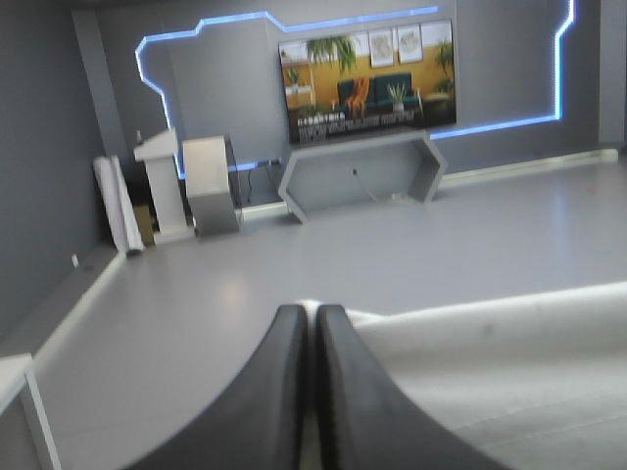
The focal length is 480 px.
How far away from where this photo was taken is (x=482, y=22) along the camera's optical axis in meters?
4.70

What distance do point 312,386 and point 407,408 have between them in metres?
0.04

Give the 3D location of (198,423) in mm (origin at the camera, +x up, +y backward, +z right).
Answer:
(-30, -69, -16)

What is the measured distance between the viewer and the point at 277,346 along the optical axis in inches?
3.70

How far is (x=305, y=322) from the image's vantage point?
0.11m

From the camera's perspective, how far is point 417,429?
68mm

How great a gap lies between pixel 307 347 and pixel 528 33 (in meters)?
5.38

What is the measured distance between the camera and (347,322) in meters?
0.10

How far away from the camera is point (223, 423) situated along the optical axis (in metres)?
0.07

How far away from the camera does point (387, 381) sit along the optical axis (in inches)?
3.21

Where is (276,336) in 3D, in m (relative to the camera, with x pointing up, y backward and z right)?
(-0.025, -0.098, -0.007)

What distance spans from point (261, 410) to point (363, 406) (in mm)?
16

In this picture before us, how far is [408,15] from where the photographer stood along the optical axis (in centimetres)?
471.3

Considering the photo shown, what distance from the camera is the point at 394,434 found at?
0.07m

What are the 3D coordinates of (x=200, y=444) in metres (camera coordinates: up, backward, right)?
(-0.031, -0.064, -0.014)
